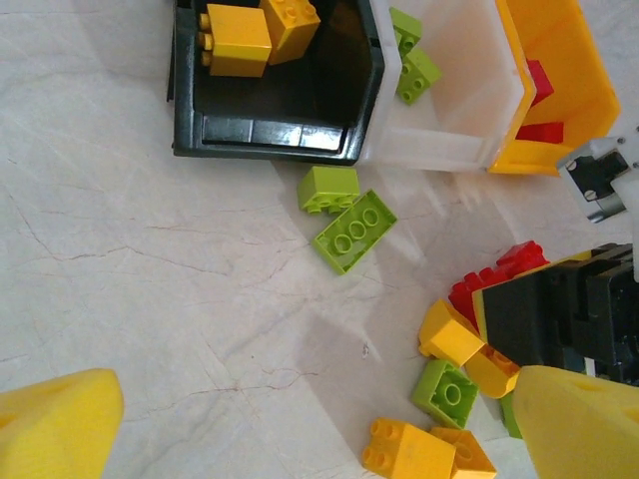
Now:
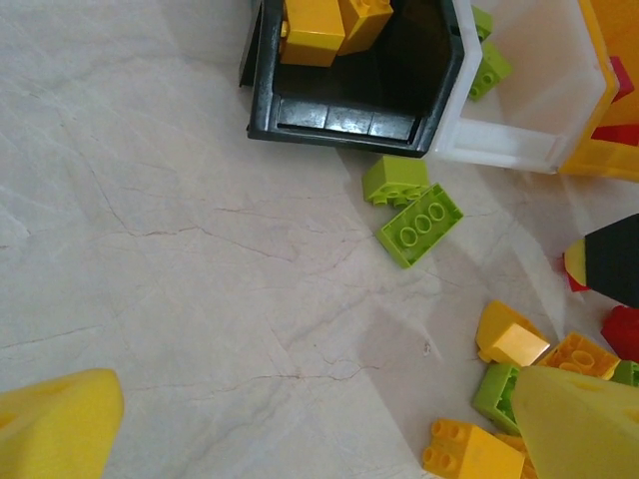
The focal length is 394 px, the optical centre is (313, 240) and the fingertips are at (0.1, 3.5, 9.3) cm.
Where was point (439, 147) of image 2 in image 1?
[370, 154]
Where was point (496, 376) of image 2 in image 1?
[433, 372]
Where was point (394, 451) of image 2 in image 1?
[335, 453]
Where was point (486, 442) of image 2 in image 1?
[418, 438]
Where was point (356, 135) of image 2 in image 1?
[285, 147]
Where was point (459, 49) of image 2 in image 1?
[379, 61]
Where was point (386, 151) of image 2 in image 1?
[317, 161]
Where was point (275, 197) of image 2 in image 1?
[208, 211]
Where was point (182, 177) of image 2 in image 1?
[109, 196]
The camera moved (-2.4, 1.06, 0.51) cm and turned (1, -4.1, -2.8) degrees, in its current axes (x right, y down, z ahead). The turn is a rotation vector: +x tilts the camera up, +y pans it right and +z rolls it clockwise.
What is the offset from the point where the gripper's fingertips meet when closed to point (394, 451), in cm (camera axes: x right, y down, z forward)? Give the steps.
Same point in image 1: (335, 453)
Lens distortion: small
With the camera's turn undone = (335, 453) rotated by (-1, 4.1, 2.8) degrees = (353, 465)
Shift in x = 353 - 394 = -41 px
Pixels from centre = 353 - 313 = 40 px
Depth = (focal length * move right - pixels from centre * move ahead) / shift = (394 * (-2.4) - 40 * 0.51) / (-41) = (-945.6 - 20.4) / (-41) = -966 / (-41) = 23.6 cm
Right of the camera ~ 4.9 cm
Down from the camera ~ 12.8 cm
From the fingertips = (right, down, depth) - fingertips = (4.9, 12.8, 23.6) - (0.1, 3.5, 9.3) = (4.8, 9.3, 14.3) cm
Between the fingers? no
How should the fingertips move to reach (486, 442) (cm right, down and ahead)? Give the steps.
Same point in image 1: (418, 438)
Lens distortion: small
With the camera's turn undone = (418, 438) rotated by (-1, 4.1, 2.8) degrees = (440, 457)
Shift in x = 440 - 486 = -46 px
Pixels from centre = 440 - 313 = 127 px
Depth = (focal length * move right - pixels from centre * move ahead) / shift = (394 * (-2.4) - 127 * 0.51) / (-46) = (-945.6 - 64.77) / (-46) = -1010.37 / (-46) = 22.0 cm
Right of the camera ~ 9.8 cm
Down from the camera ~ 11.4 cm
From the fingertips = (right, down, depth) - fingertips = (9.8, 11.4, 22.0) - (0.1, 3.5, 9.3) = (9.7, 7.9, 12.7) cm
Between the fingers? no
